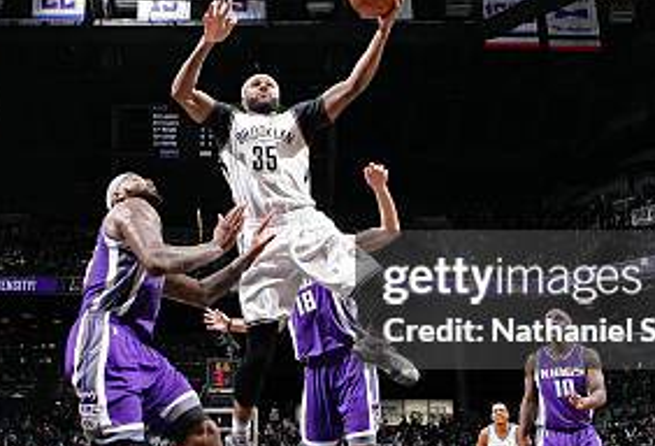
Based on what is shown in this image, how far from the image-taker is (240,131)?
233 inches

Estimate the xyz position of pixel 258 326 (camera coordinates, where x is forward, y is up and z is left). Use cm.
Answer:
(588, -56, 38)

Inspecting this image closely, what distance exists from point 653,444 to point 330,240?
18.5 metres

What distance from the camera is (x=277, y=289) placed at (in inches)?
233

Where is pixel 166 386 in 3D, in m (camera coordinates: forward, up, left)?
(4.68, -0.71, 0.71)

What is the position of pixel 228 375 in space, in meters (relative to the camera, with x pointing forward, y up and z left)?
(19.79, -2.78, 1.83)

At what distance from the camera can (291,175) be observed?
19.3ft

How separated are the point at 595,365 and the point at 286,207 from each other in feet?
13.2

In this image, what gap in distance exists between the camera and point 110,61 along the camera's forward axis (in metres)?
22.0

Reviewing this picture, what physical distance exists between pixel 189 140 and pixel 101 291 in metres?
18.1

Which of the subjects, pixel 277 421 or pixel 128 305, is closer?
pixel 128 305

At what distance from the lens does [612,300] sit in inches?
1078

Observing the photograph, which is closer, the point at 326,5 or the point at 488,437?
the point at 488,437

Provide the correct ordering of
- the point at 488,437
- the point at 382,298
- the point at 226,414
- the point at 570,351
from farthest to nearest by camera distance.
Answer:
the point at 382,298
the point at 226,414
the point at 488,437
the point at 570,351

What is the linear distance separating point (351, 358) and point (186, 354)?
2149 cm

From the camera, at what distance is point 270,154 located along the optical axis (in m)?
5.89

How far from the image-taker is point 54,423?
84.2ft

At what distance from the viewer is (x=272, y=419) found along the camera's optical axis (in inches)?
1027

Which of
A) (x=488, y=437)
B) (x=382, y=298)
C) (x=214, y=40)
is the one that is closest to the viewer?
(x=214, y=40)

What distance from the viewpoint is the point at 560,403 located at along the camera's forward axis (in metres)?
8.91

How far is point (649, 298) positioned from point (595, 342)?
5.59ft

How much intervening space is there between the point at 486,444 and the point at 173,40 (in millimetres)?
11985

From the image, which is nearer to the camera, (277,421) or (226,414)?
(226,414)
